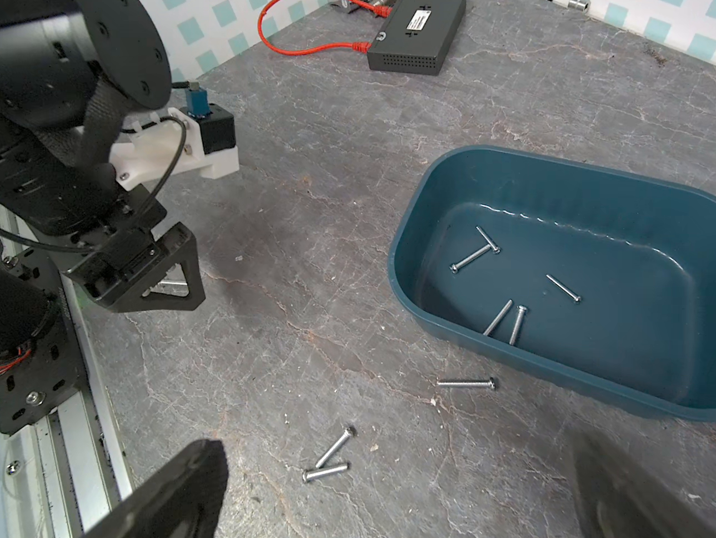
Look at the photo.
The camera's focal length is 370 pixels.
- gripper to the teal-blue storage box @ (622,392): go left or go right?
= right
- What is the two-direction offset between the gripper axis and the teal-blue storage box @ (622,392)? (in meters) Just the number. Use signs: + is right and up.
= (0.132, -0.078)
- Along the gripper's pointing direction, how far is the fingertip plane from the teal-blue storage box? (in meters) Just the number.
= 0.101
